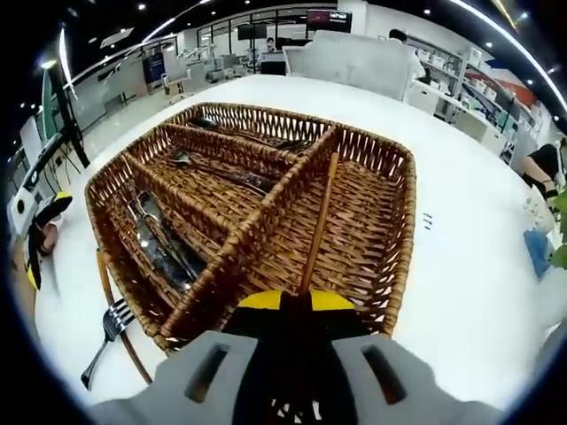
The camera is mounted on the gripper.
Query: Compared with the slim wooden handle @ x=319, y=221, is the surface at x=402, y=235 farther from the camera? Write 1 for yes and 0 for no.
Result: 0
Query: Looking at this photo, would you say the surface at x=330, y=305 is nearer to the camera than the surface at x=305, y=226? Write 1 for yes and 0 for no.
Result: 1
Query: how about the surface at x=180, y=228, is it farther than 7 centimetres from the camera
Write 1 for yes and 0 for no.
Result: 1
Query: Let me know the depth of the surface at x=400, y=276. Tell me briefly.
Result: Its depth is about 9.2 centimetres.
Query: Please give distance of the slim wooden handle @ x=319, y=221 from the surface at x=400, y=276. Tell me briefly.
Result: 8.9 centimetres or so.
